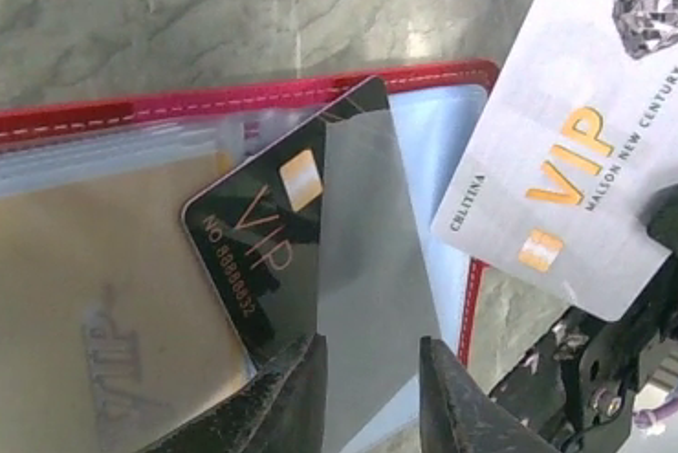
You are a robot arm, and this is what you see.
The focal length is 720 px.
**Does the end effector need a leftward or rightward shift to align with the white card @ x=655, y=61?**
right

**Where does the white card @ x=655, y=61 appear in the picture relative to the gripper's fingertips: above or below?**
above

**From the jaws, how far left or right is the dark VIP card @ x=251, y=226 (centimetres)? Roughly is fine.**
left by 3

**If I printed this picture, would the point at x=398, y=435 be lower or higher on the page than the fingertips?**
lower

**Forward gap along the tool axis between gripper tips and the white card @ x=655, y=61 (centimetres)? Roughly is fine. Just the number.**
4

